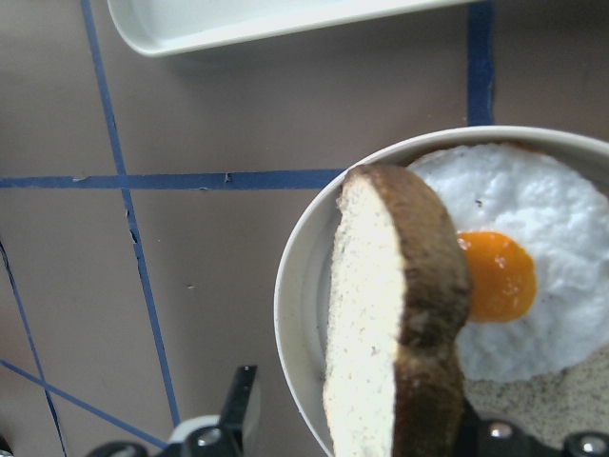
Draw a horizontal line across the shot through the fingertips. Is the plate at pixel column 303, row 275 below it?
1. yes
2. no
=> 2
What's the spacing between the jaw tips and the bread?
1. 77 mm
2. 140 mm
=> 1
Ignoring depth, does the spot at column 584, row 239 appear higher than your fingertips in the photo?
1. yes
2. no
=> 1
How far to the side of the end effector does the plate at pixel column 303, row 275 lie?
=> 14 mm left
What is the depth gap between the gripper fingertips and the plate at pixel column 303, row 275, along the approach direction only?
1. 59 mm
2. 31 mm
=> 1
